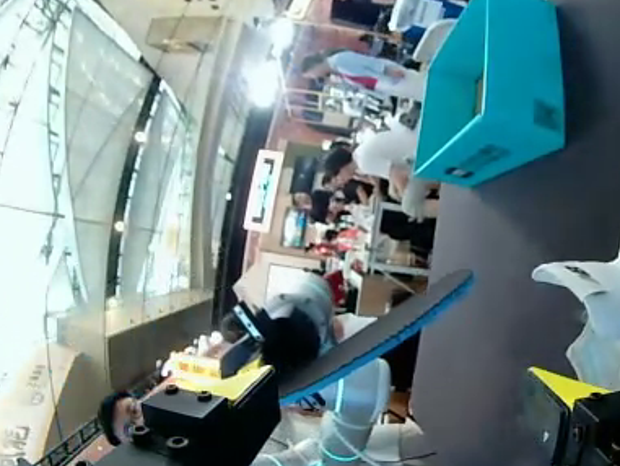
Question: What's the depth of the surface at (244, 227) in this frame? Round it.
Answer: Approx. 23 ft.

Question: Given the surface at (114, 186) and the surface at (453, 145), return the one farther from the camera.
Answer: The surface at (114, 186).

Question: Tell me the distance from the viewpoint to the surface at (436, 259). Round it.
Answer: Approx. 3 ft.

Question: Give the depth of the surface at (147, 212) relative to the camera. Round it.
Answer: Approx. 19 ft.

